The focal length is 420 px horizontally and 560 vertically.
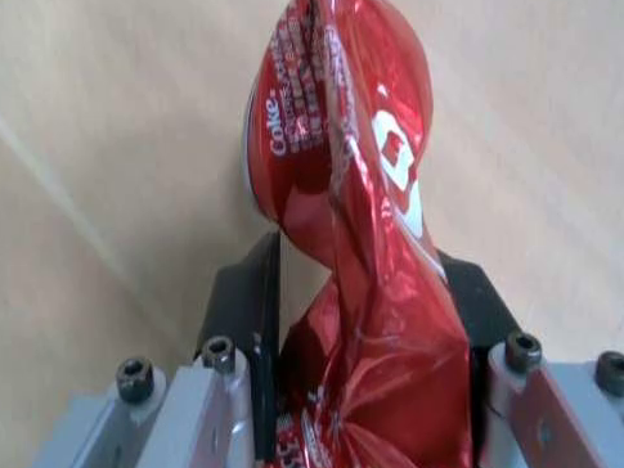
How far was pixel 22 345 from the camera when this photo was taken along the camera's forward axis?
5.38 inches

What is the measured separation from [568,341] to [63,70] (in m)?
0.227

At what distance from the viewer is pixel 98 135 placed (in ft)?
0.534

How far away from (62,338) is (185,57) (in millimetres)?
100

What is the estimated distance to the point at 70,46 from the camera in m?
0.171

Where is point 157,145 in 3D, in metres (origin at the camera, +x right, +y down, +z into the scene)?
(-0.063, -0.027, 0.166)

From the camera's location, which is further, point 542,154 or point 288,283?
point 542,154

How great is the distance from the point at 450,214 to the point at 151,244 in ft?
0.409

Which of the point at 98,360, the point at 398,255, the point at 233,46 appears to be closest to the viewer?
the point at 398,255

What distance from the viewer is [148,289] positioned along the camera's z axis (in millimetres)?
150

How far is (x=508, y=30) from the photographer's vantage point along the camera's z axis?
0.218 metres

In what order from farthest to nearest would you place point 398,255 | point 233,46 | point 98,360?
1. point 233,46
2. point 98,360
3. point 398,255

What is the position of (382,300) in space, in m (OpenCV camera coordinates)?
(0.016, 0.011, 0.092)

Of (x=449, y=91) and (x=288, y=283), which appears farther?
(x=449, y=91)

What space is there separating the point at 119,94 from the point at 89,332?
0.075 meters

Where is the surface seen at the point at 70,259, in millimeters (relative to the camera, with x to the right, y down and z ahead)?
(-89, 7, 148)

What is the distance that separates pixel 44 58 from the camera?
168 millimetres

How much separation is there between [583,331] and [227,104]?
0.168m

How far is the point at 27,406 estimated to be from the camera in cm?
13.2

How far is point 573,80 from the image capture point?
216mm

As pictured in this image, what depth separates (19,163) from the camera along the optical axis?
154mm

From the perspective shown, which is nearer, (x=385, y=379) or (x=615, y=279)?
(x=385, y=379)

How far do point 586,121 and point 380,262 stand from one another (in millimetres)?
174
